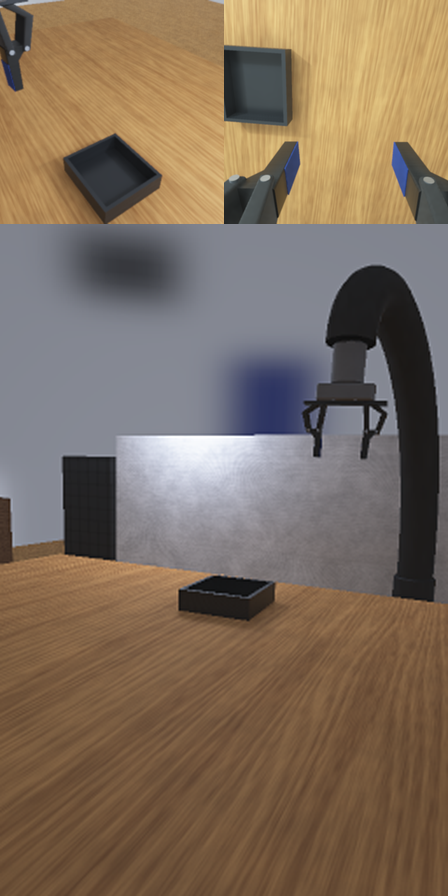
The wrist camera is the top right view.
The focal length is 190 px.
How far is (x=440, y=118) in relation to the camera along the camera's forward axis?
0.396 meters

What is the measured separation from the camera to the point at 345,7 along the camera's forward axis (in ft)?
1.117

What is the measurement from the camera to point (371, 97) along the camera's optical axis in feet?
1.283

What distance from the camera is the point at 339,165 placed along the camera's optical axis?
450 millimetres

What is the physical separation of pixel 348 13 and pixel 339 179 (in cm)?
35.9

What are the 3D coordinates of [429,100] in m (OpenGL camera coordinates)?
(0.186, 0.024, -0.385)

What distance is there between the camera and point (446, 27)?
1.117 ft

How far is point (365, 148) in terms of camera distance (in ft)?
1.413

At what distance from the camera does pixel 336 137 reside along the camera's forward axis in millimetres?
426

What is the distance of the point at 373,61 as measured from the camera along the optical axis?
1.207 ft

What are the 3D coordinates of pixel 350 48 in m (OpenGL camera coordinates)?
(0.027, 0.120, -0.363)

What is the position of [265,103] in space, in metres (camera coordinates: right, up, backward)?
(-0.149, 0.017, -0.408)

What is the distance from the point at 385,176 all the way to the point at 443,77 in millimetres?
250

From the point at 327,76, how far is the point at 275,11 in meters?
0.149

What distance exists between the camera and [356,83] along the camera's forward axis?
1.259ft

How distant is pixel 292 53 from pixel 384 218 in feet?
1.499
